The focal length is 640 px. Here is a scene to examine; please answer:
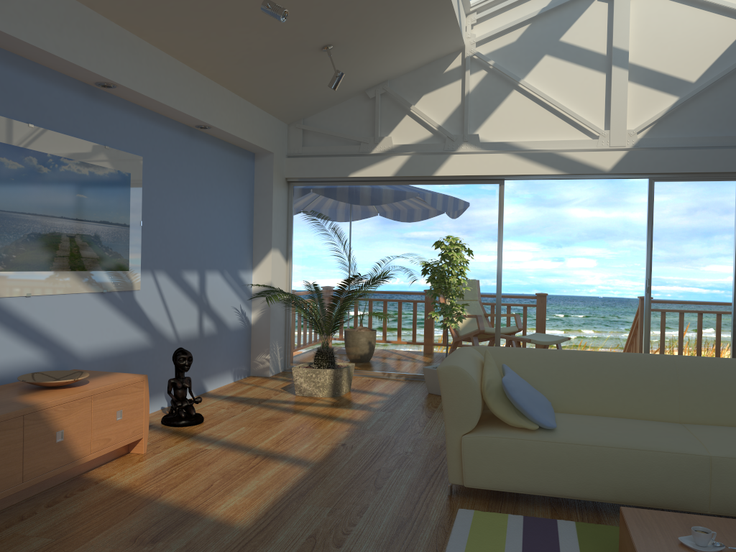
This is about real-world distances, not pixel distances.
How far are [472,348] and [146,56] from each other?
281 centimetres

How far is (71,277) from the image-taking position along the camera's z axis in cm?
382

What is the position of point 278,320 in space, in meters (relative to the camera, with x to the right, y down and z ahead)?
(-0.91, 0.45, 6.47)

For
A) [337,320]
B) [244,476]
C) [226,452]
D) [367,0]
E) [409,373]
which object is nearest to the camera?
[244,476]

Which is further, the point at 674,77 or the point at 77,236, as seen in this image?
the point at 674,77

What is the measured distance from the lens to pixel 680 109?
5690 millimetres

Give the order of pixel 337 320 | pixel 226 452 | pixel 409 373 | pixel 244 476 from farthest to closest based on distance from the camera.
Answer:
pixel 409 373
pixel 337 320
pixel 226 452
pixel 244 476

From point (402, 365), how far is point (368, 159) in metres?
2.08

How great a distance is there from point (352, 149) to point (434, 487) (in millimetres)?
3963

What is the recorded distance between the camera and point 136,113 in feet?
14.5

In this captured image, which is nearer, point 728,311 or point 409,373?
point 728,311

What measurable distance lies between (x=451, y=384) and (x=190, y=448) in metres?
1.71

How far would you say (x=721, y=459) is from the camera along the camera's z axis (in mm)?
2772

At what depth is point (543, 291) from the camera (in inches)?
486

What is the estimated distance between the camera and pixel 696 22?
5648 mm

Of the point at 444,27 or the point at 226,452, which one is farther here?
the point at 444,27

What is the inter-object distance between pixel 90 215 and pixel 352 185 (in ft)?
9.86

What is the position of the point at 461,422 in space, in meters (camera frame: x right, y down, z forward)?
(0.45, 0.71, 3.08)

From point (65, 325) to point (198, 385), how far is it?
170 cm

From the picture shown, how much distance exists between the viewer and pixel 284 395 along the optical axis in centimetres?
541

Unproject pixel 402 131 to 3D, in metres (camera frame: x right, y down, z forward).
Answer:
(0.34, -1.44, 6.32)

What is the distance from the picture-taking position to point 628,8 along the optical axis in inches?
226

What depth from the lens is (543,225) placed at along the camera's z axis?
40.4 feet
